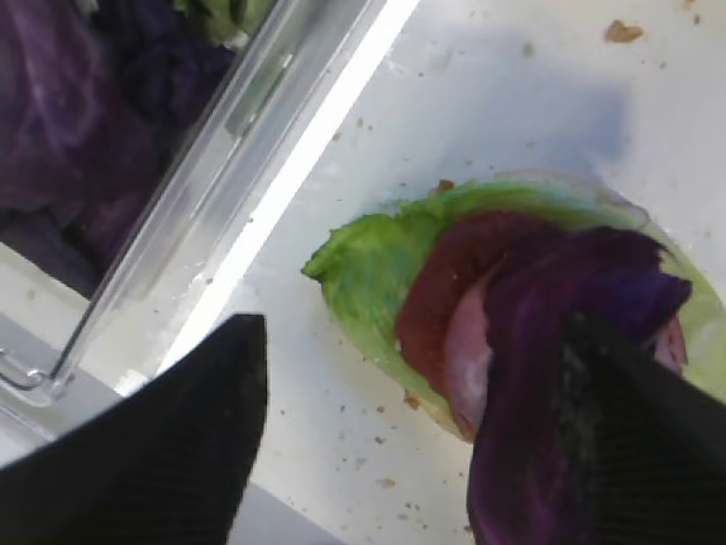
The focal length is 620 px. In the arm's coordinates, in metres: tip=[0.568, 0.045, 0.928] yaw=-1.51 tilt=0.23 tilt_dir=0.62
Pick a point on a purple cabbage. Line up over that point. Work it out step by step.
Purple cabbage: at (526, 497)
Where the gripper would land: (432, 275)
Gap right in the image ≈ 0.025 m
Gap up in the image ≈ -0.042 m
Image right, in the arm's axes = (cos(yaw), sin(yaw)) = (cos(-1.51), sin(-1.51)) = (0.061, -0.998)
Image up, in the arm's axes = (-sin(yaw), cos(yaw)) = (0.998, 0.061)
Move = gap right × image right + gap up × image up = 0.025 × (0.061, -0.998) + (-0.042) × (0.998, 0.061) = (-0.040, -0.028) m
New position = tip + move = (0.568, 0.045) + (-0.040, -0.028) = (0.528, 0.017) m
Distance to move = √((-0.040)² + (-0.028)²) = 0.049 m
Lined up to begin with (within 0.02 m)? 0.049 ≥ 0.02, so no
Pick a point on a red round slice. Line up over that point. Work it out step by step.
Red round slice: at (476, 240)
Where the gripper would land: (432, 275)
Gap right in the image ≈ 0.013 m
Gap up in the image ≈ 0.010 m
Image right, in the arm's axes = (cos(yaw), sin(yaw)) = (cos(-1.51), sin(-1.51)) = (0.061, -0.998)
Image up, in the arm's axes = (-sin(yaw), cos(yaw)) = (0.998, 0.061)
Move = gap right × image right + gap up × image up = 0.013 × (0.061, -0.998) + 0.010 × (0.998, 0.061) = (0.011, -0.012) m
New position = tip + move = (0.568, 0.045) + (0.011, -0.012) = (0.579, 0.033) m
Distance to move = √(0.011² + (-0.012)²) = 0.016 m
Lined up to begin with (within 0.02 m)? 0.016 < 0.02, so yes
